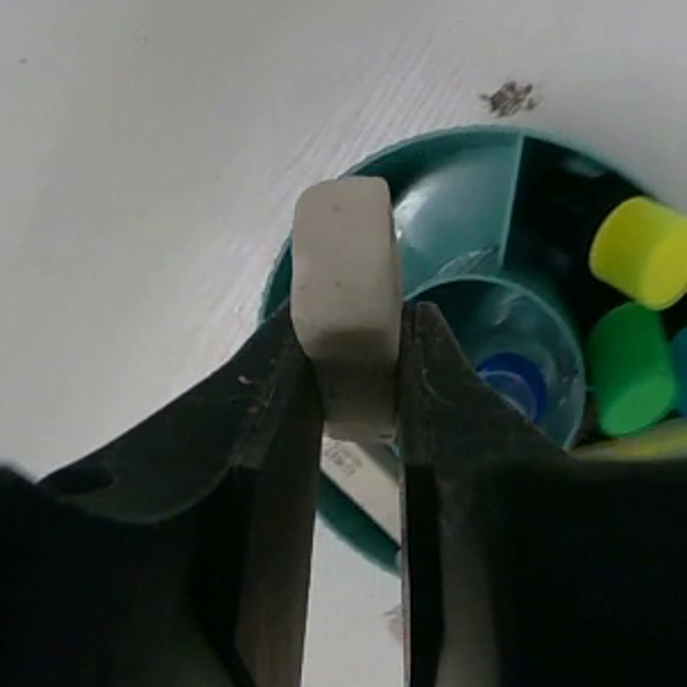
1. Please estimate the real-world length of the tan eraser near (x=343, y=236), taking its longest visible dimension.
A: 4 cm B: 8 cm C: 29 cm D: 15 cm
A: 4 cm
